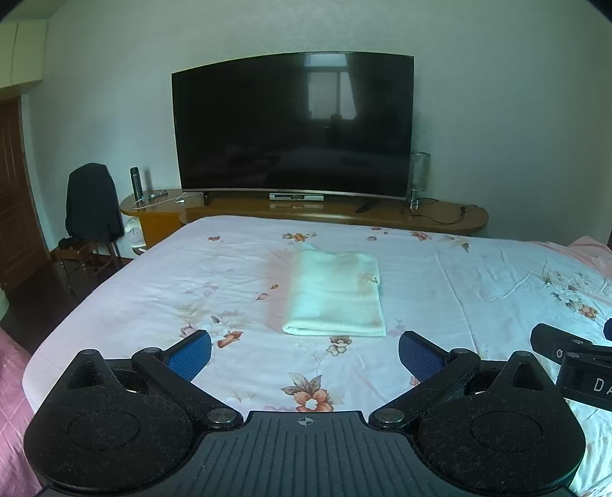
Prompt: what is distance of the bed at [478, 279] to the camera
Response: 2.1ft

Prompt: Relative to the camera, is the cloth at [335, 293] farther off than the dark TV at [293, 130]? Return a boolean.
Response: false

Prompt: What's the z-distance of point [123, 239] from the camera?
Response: 6.8ft

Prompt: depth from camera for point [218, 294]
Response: 2.0ft

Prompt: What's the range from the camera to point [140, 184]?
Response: 5.3ft

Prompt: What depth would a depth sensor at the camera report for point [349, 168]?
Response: 4.1ft

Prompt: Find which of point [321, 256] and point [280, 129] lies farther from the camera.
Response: point [280, 129]

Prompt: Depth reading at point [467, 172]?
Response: 4.4ft

